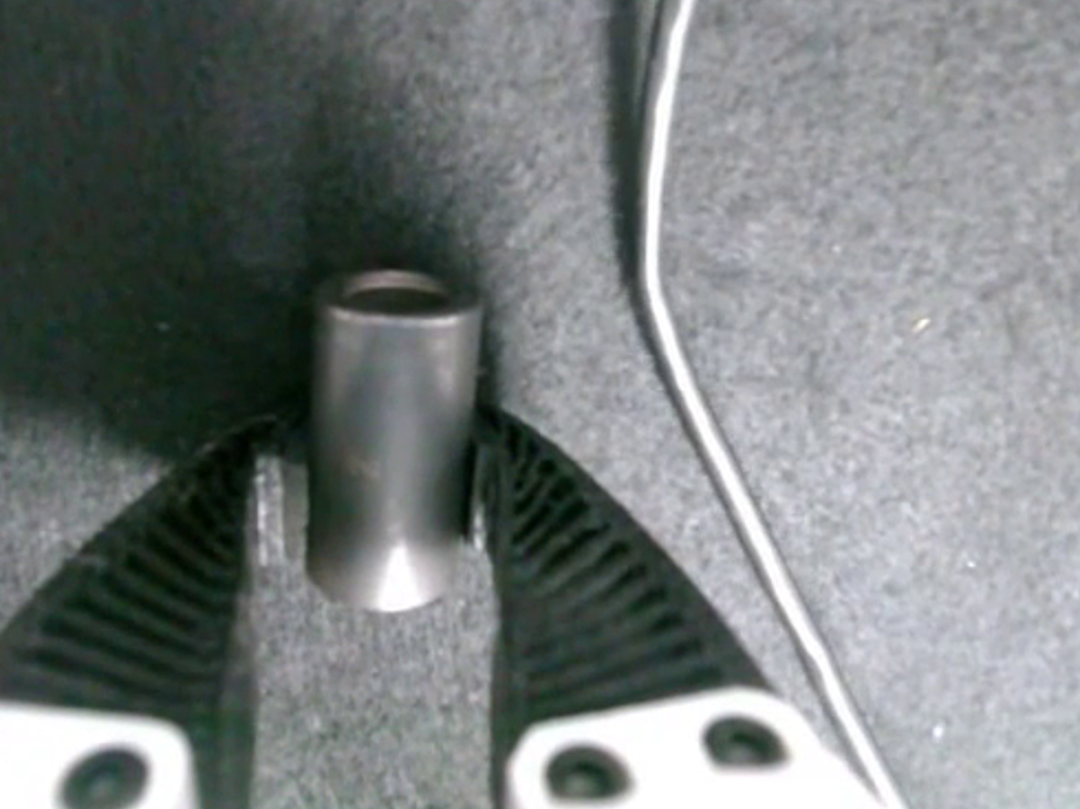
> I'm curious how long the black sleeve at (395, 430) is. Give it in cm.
3.8cm.
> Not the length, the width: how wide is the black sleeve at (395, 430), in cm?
1.8cm.
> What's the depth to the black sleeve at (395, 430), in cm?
10.6cm.
